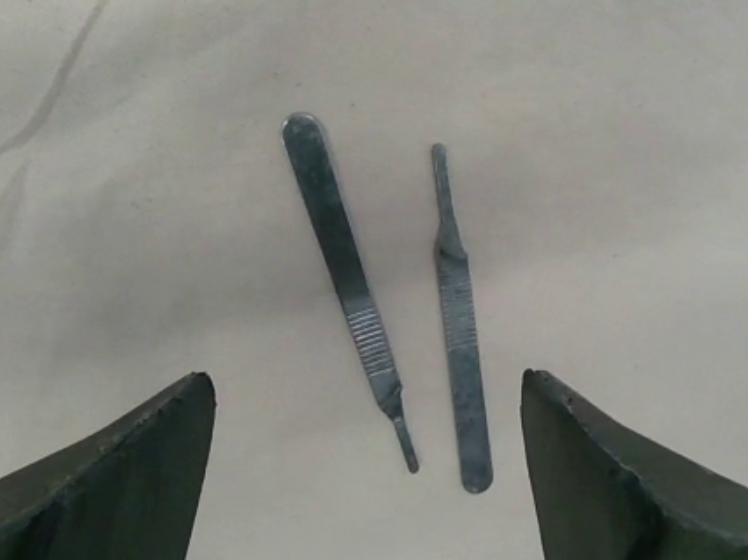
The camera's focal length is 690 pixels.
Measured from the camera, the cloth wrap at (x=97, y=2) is sixteen centimetres away.
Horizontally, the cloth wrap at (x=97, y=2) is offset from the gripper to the left.
